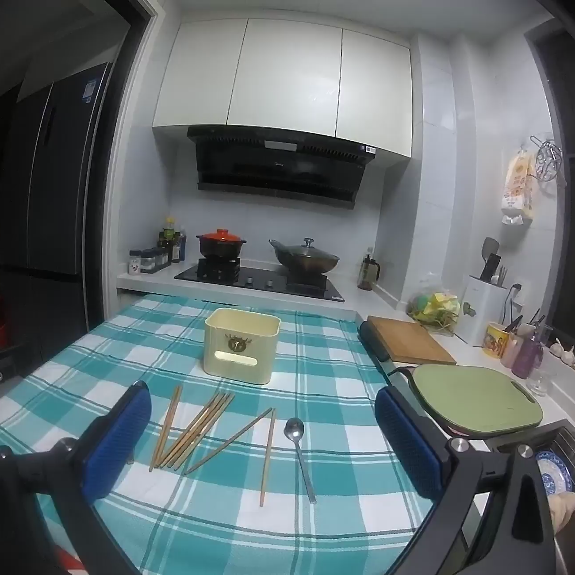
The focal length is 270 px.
[request] Does the cream utensil box at (x=240, y=340) surpass 370 mm in width? Reply YES or NO.
[reply] NO
[request] between the chopstick at (x=252, y=422) and the cream utensil box at (x=240, y=340) which is further from camera
[reply] the cream utensil box
